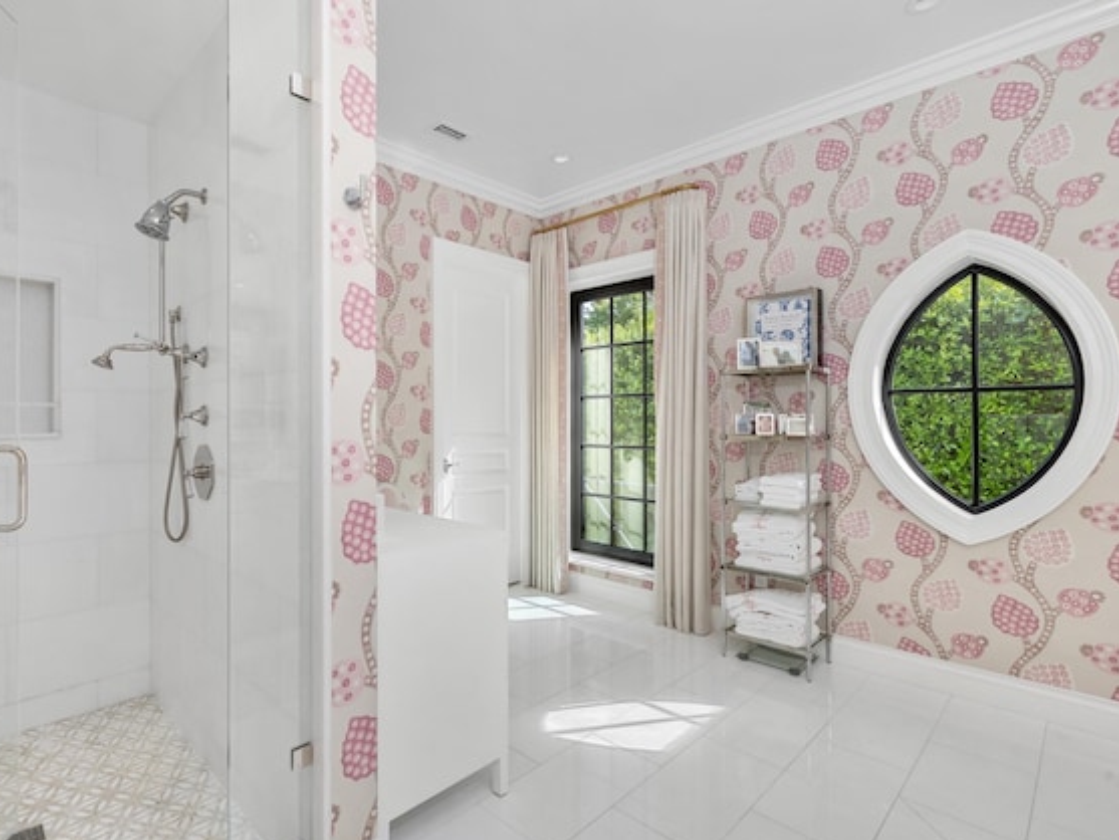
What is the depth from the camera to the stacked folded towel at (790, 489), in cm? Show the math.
Edges: (759, 490), (822, 490)
Physical size parallel to the image plane ≈ 29.0 cm
Size in pixels = 822 - 759 = 63 px
Focal length ≈ 600 px
Distance = focal length * physical size / size in pixels = 600 * 29.0 / 63 = 276.2 cm
